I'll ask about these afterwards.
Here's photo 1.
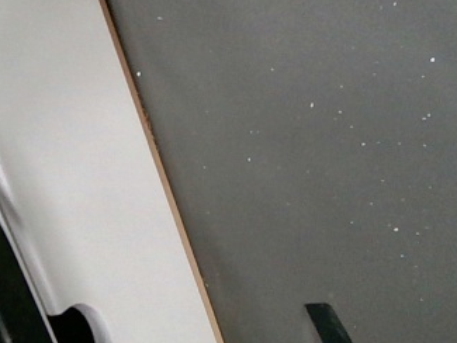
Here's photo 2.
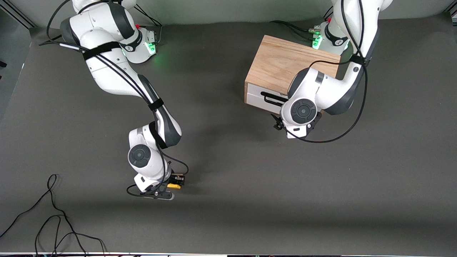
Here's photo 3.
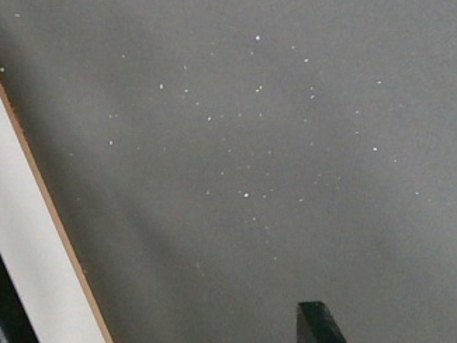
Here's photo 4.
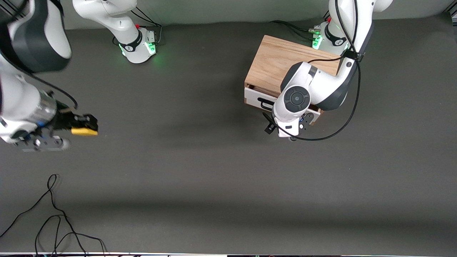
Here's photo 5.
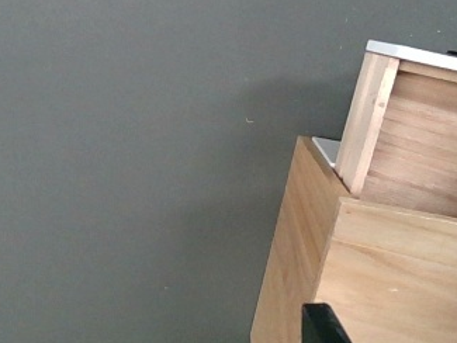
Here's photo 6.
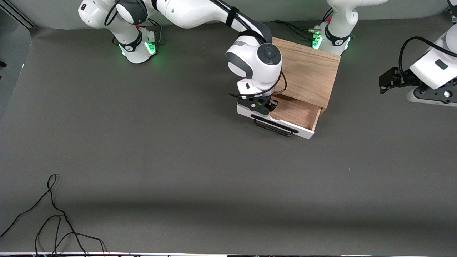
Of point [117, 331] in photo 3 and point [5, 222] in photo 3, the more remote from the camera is point [117, 331] in photo 3.
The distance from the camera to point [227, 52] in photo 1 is 256 mm.
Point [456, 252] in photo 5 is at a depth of 422 mm.
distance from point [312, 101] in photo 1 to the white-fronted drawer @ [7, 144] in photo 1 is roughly 140 mm
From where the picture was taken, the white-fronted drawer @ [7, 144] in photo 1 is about 174 mm away.
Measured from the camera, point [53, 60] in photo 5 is 575 mm away.
